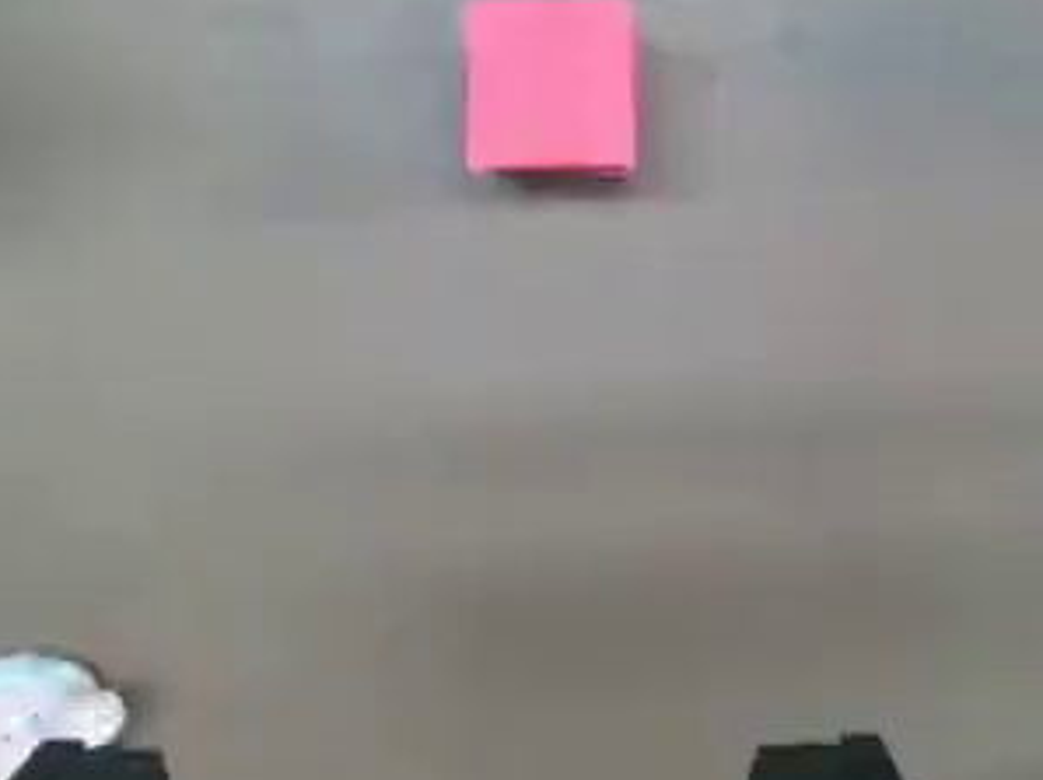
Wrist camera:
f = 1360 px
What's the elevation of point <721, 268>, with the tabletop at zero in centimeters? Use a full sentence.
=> Relative to the tabletop, the height of point <721, 268> is 0.0 cm.
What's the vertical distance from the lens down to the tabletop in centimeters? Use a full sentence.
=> The camera is 61.2 cm above the tabletop.
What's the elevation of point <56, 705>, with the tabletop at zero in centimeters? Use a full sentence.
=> Point <56, 705> is 4.8 cm above the tabletop.
